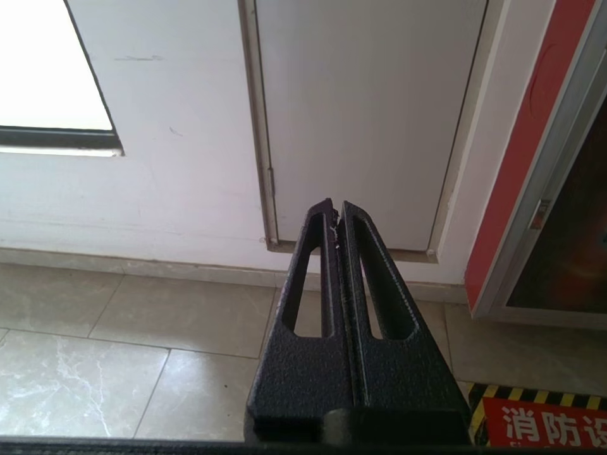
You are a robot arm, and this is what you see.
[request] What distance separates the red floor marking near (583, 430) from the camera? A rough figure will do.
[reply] 111 cm.
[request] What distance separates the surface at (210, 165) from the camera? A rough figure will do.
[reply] 120 cm.
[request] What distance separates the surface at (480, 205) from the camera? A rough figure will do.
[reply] 117 cm.
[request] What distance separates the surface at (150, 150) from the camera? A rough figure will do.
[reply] 119 cm.
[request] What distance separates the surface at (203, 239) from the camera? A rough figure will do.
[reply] 142 cm.
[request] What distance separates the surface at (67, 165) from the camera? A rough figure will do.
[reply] 128 cm.
